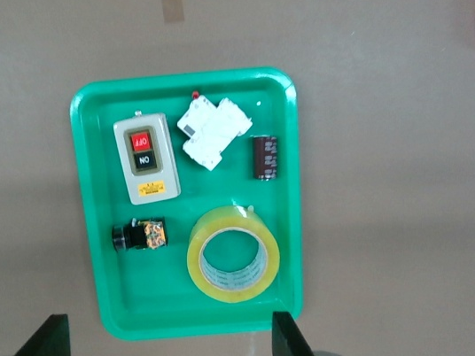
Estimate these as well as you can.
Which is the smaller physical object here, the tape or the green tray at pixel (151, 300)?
The tape.
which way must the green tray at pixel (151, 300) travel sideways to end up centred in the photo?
Right.
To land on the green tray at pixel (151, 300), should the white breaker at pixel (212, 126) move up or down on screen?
Down.
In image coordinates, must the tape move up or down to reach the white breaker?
Up.
